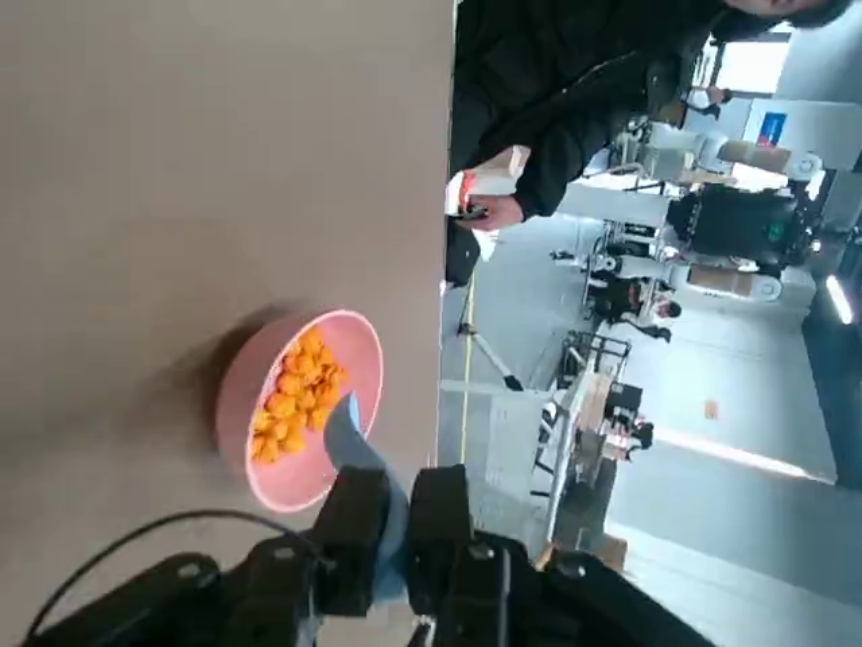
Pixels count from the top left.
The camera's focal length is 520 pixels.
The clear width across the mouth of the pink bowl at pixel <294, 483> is 127 millimeters.
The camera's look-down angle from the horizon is 23 degrees.
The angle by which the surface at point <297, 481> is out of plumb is 17 degrees.
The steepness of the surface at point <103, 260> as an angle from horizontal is 0 degrees.
